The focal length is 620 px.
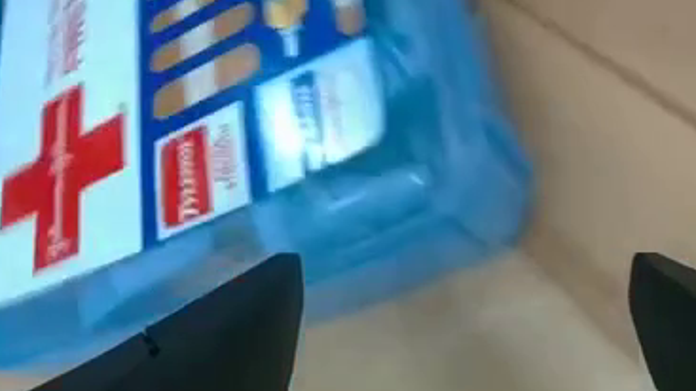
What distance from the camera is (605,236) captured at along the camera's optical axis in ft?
0.39

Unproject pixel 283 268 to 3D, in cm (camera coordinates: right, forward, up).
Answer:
(-1.0, 9.9, -1.1)

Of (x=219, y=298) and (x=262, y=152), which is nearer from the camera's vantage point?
(x=219, y=298)

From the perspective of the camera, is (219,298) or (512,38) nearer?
(219,298)

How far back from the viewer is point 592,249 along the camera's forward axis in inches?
4.74

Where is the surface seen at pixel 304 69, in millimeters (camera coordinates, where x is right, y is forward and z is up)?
(-8, 120, 24)

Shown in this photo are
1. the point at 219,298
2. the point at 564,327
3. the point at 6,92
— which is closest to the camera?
the point at 219,298

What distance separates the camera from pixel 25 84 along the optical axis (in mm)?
164

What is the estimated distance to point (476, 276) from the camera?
0.434 feet

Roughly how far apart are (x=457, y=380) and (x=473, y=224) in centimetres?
3.4

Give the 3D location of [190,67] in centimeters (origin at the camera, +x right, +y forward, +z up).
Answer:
(-3.3, 13.5, 2.7)

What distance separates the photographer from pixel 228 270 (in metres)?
0.12

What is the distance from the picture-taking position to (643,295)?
0.10 m

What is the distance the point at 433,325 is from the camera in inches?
5.26

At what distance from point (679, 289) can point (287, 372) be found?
0.06 meters

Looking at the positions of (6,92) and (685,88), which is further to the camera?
(6,92)

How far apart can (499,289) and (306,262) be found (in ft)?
0.14

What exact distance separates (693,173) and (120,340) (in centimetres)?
11.9

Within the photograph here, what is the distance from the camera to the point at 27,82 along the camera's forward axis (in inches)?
6.44

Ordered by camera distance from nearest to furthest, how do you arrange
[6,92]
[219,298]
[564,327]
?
[219,298] < [564,327] < [6,92]

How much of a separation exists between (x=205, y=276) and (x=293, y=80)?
4.1cm

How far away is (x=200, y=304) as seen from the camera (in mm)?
85
